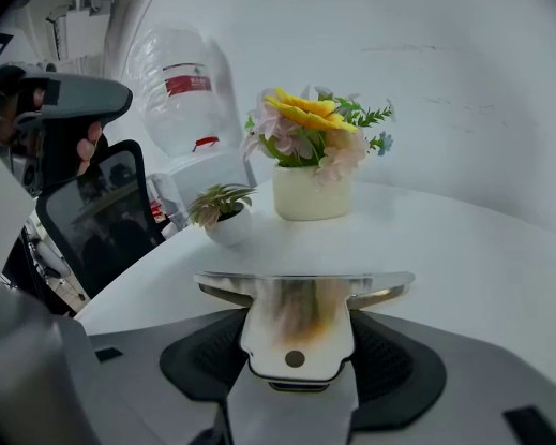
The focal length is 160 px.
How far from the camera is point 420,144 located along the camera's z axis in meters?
0.26

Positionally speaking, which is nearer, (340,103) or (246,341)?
(246,341)

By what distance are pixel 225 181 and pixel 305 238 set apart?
47.1cm

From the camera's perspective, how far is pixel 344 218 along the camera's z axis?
0.23 meters

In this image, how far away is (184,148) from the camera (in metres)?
0.52

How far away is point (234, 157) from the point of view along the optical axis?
1.913ft

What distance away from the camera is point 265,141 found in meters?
0.19

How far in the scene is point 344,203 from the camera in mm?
220

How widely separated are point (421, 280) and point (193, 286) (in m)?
0.24

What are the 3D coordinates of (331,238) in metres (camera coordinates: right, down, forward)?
(0.067, 0.020, 0.194)

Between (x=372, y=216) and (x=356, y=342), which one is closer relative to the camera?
(x=356, y=342)

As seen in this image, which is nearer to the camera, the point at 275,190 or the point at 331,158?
the point at 331,158

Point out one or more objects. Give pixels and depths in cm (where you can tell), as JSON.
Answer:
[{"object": "sunflower", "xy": [312, 114], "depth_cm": 11.0}, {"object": "white table", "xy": [479, 270]}, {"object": "small potted succulent", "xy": [221, 210], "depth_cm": 18.5}]

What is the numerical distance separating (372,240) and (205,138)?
0.60 metres

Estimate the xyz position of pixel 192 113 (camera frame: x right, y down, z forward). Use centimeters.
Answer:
(-28.9, -35.8, 45.9)

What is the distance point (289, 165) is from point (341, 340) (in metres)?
0.20

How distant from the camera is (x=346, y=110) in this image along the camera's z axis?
0.527 ft

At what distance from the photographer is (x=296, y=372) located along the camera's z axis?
58 mm
